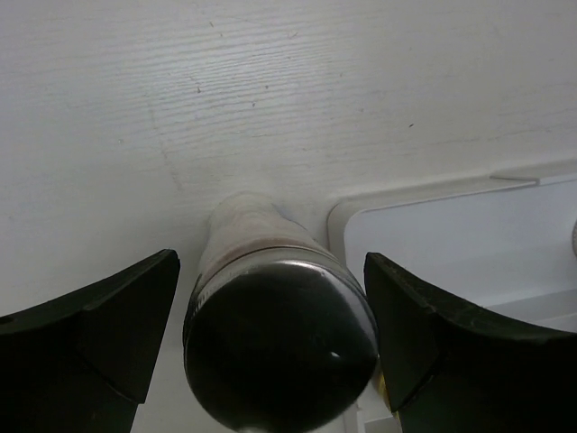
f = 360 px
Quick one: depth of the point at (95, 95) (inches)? 8.5 inches.
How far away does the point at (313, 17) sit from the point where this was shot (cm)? 22.6 centimeters.
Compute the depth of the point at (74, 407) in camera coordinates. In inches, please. 3.2 inches.
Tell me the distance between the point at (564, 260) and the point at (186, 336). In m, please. 0.315 meters.
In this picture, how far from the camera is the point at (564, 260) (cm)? 28.2 centimeters.
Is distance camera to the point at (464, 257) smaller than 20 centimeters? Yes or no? No.
